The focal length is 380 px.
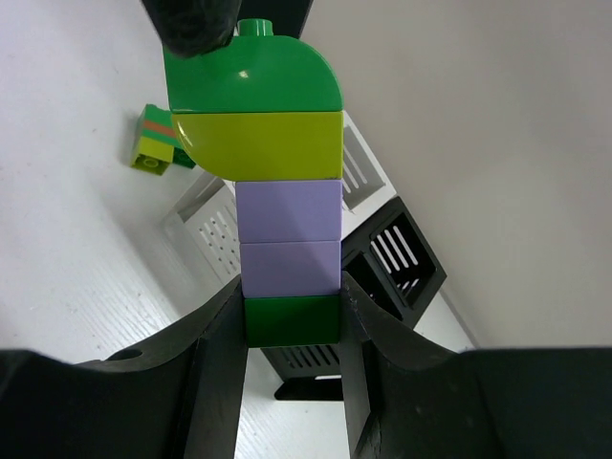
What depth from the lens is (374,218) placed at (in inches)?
14.73

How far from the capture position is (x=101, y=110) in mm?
371

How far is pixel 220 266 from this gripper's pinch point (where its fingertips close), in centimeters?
22.0

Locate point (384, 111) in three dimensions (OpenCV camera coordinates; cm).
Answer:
(11.6, -18.3, 57.2)

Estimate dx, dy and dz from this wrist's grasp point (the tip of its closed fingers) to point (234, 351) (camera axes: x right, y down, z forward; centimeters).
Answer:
(-1.6, 1.5, -4.2)

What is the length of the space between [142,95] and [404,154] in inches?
14.84

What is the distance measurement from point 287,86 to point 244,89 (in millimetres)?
12

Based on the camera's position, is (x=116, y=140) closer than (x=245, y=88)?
No

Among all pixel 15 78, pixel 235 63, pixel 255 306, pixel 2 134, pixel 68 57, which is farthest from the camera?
pixel 68 57

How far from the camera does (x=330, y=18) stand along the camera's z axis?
548 mm

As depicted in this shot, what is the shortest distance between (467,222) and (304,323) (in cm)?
52.1

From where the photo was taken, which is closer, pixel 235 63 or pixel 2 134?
pixel 235 63

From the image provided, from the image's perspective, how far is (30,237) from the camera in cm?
29.9

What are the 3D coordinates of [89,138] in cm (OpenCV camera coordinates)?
(-20.7, -8.9, 35.5)

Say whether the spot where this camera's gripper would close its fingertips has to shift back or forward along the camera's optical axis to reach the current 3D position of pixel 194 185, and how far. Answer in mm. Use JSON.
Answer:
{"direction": "forward", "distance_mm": 170}

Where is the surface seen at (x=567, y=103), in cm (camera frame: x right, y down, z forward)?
(30.1, -14.9, 43.3)

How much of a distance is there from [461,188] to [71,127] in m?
0.497

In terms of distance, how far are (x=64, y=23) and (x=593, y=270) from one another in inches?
27.50

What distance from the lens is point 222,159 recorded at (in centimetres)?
10.7

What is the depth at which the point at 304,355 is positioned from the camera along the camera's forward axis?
336 mm

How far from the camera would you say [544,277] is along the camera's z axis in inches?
21.80

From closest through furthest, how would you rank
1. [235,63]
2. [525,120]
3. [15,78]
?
[235,63] < [15,78] < [525,120]

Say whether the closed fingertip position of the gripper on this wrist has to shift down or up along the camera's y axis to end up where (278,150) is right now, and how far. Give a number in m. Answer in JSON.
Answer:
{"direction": "up", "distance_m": 0.042}

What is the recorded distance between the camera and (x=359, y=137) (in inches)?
15.77

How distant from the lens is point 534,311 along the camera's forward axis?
1.934ft

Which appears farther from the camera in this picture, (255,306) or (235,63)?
(255,306)

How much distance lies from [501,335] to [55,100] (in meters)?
0.710
